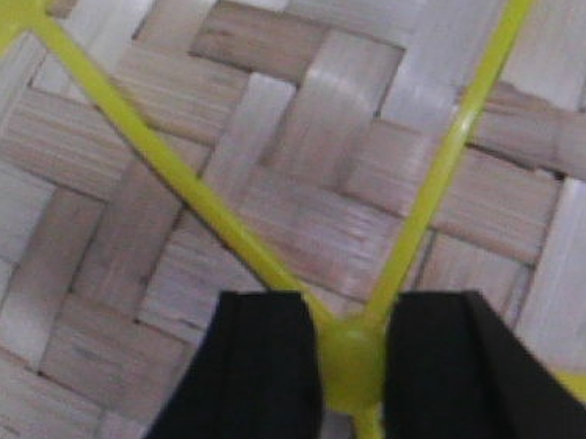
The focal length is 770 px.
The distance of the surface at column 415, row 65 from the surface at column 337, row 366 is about 0.055 meters.
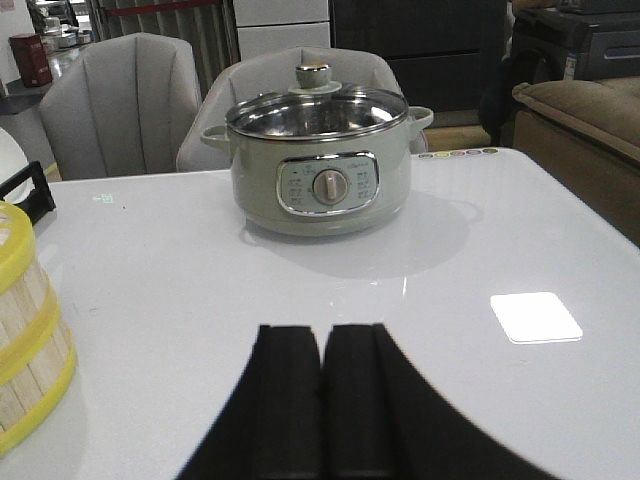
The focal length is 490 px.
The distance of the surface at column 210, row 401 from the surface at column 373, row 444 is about 0.357 meters.
